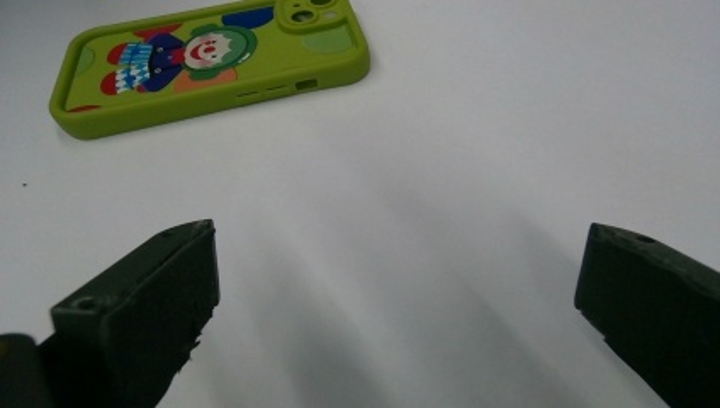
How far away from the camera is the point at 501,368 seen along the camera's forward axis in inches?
4.33

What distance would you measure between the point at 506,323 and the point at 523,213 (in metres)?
0.04

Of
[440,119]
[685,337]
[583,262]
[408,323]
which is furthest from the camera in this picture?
[440,119]

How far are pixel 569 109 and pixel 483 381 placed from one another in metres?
0.13

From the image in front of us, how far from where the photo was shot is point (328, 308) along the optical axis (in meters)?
0.12

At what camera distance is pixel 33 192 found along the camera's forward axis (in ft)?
0.52

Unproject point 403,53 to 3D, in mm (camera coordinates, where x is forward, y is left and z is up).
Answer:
(195, -23, 80)

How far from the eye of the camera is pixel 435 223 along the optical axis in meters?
0.14

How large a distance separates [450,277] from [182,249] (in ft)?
0.29

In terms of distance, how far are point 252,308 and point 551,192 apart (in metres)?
0.12

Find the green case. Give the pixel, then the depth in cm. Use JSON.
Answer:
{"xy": [204, 65], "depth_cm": 18.2}

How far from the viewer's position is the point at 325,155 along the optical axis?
160 millimetres

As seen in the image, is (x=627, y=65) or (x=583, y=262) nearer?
(x=583, y=262)

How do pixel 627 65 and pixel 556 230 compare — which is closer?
pixel 556 230

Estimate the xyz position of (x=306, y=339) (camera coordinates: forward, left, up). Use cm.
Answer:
(11.9, 1.7, -4.4)

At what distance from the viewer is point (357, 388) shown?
110 mm

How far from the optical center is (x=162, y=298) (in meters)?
0.06

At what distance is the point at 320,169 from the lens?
0.16m
